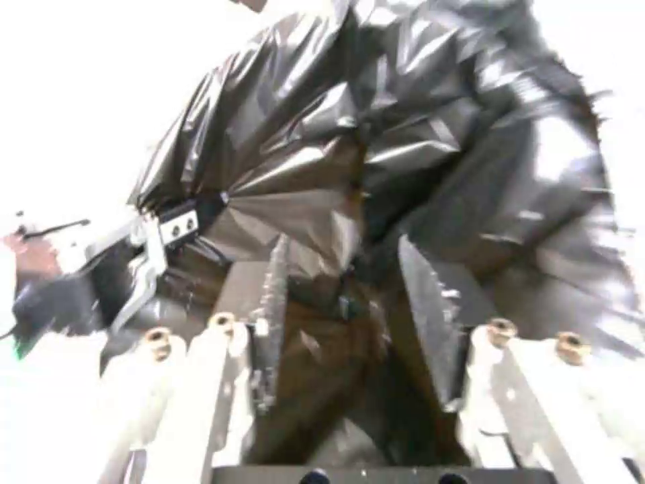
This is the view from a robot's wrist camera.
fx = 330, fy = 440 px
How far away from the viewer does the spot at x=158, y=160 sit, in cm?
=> 21.6 cm
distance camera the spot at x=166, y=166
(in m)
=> 0.219 m
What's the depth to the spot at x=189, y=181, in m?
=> 0.234 m
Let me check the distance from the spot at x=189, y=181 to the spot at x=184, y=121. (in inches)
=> 1.3 in
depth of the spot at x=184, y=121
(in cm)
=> 21.9 cm
